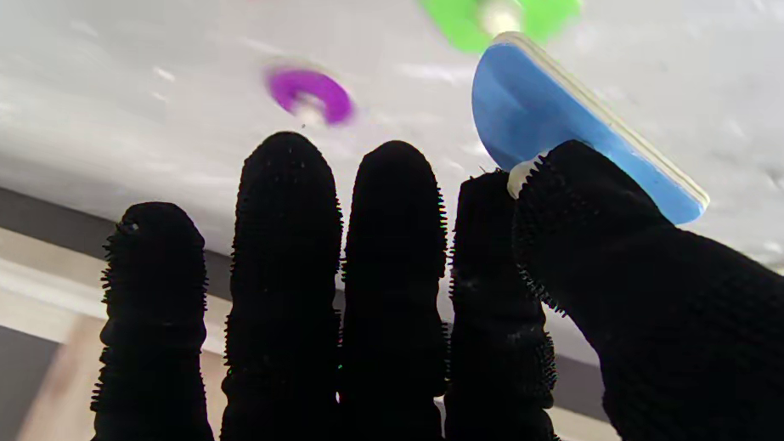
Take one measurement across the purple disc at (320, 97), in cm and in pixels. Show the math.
Actual size: about 4.1 cm
Opposite edges: (267, 80), (351, 107)
Size in pixels = sqrt((351 - 267)^2 + (107 - 80)^2) = 88 px
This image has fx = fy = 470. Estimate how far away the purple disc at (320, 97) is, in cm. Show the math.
Distance = focal length * actual size / size in pixels = 470 * 4.1 / 88 = 21.9 cm
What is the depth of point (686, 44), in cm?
14.8
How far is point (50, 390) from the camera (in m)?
0.49
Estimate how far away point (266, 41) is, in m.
0.20
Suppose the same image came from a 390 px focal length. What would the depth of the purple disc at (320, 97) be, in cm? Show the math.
Distance = focal length * actual size / size in pixels = 390 * 4.1 / 88 = 18.2 cm
